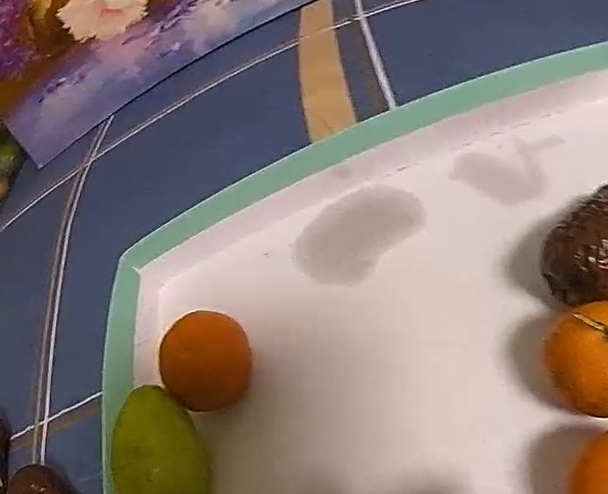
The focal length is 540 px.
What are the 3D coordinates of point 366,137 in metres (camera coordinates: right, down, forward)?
(0.026, -0.049, 0.237)

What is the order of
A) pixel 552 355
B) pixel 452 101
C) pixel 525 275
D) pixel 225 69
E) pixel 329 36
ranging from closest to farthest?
pixel 552 355
pixel 525 275
pixel 452 101
pixel 329 36
pixel 225 69

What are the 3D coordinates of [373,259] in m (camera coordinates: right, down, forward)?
(0.028, 0.005, 0.222)

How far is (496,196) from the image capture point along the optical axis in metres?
0.213

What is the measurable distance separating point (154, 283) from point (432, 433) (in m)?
0.168

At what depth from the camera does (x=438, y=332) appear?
0.187m

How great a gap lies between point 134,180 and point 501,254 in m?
0.261

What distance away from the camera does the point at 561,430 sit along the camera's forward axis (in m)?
0.146

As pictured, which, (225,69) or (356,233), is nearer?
(356,233)

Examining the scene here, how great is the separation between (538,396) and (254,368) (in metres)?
0.114

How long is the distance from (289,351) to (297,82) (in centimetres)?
18.7

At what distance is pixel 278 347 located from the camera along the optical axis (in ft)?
0.717

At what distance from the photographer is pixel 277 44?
0.387 m

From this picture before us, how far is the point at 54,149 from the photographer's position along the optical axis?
1.612 feet

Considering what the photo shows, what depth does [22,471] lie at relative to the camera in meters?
0.230

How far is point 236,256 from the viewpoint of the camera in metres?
0.263

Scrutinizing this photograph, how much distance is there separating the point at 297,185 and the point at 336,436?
118 mm

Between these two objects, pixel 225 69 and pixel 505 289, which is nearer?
pixel 505 289

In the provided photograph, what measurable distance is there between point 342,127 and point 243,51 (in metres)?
0.175

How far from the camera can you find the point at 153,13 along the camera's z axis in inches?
16.61

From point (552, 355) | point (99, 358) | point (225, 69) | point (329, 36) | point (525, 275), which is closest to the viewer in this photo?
point (552, 355)

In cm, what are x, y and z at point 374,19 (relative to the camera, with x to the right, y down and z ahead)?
(3.7, -15.7, 34.6)

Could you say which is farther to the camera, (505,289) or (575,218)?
(505,289)
